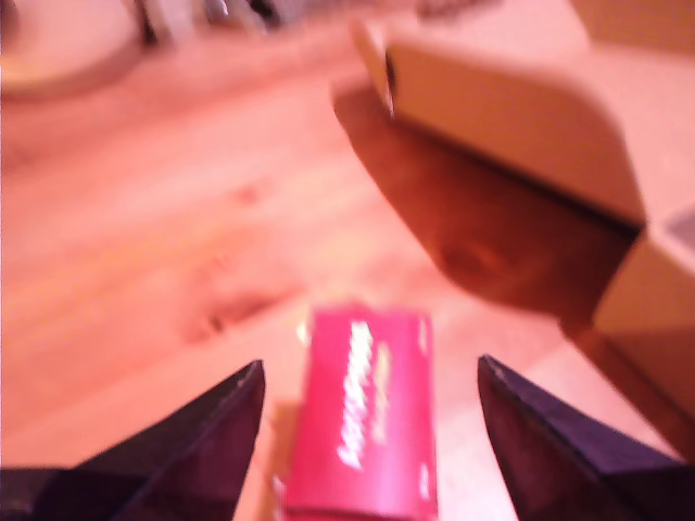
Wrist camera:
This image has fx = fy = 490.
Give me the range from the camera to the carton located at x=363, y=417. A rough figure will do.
~14 centimetres
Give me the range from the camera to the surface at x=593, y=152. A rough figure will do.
~20 centimetres
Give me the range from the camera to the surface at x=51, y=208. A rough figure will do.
~29 centimetres
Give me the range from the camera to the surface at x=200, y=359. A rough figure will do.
~23 centimetres
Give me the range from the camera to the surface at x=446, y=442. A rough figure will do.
~20 centimetres
